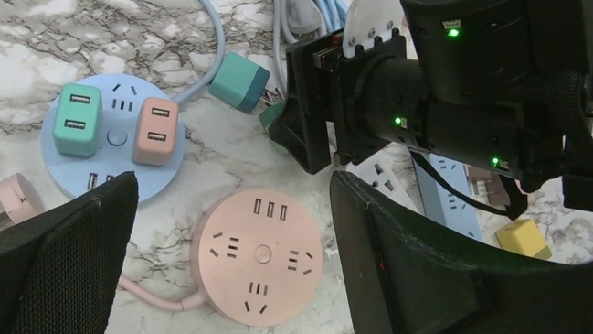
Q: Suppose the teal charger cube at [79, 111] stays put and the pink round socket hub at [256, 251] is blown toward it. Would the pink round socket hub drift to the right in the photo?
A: no
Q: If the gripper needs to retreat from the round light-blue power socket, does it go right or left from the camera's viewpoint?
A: right
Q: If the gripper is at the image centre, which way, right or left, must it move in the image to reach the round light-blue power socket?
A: left
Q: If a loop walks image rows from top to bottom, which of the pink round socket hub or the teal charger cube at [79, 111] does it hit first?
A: the teal charger cube
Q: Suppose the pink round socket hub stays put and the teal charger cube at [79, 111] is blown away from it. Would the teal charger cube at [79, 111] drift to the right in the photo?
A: no
